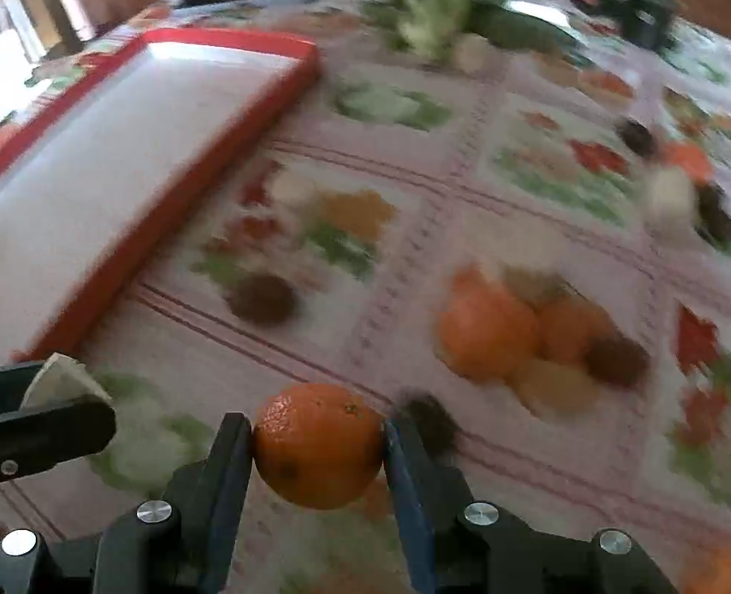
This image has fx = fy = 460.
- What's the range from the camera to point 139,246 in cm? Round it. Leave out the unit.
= 21
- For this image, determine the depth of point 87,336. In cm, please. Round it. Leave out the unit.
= 20
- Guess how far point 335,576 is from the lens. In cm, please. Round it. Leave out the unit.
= 14
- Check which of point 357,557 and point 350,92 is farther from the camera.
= point 350,92
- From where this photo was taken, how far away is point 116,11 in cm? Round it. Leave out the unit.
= 121
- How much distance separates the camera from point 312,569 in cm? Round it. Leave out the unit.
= 14
